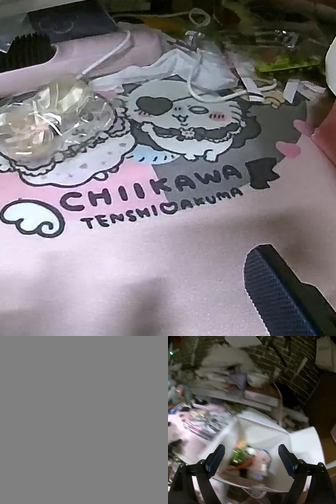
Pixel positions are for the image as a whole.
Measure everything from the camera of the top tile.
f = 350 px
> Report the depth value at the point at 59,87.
around 0.238 m
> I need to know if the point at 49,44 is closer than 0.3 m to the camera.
yes
